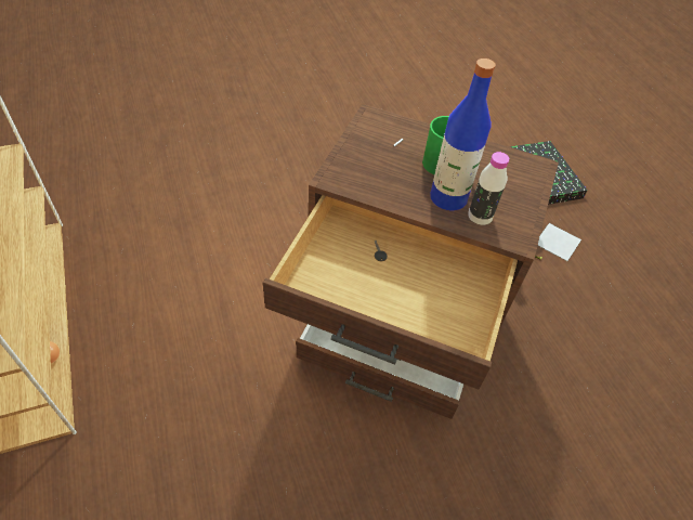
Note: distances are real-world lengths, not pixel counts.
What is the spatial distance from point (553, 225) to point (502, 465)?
827mm

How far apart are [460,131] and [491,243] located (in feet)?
0.74

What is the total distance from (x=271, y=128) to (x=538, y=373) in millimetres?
1233

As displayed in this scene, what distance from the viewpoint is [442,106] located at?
2.20 meters

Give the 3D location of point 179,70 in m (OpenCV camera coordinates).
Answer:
(-0.661, -0.747, 2.246)

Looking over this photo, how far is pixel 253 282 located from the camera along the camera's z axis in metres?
1.62

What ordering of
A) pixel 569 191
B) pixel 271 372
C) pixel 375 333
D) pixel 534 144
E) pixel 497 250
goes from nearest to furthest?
1. pixel 375 333
2. pixel 497 250
3. pixel 271 372
4. pixel 569 191
5. pixel 534 144

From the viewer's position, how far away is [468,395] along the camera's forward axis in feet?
4.71

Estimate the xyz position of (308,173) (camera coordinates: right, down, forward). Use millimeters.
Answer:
(-130, -290, 1917)

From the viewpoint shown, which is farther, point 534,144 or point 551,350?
point 534,144

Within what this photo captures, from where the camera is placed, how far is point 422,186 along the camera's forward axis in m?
1.16

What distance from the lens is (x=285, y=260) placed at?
1.06 meters

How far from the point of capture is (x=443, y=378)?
144.3 centimetres

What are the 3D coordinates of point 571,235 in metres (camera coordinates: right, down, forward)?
(0.713, -0.077, 1.804)

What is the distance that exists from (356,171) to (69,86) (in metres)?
1.51

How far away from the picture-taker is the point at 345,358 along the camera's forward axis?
1.37 m

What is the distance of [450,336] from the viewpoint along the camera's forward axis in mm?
1055

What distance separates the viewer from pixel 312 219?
113.8cm

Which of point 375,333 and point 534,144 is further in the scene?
point 534,144

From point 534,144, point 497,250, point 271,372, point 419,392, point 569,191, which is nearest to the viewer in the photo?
point 497,250

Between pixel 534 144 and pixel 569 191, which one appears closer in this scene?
pixel 569 191

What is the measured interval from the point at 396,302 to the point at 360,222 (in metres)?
0.22

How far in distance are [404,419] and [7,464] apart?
0.91 meters
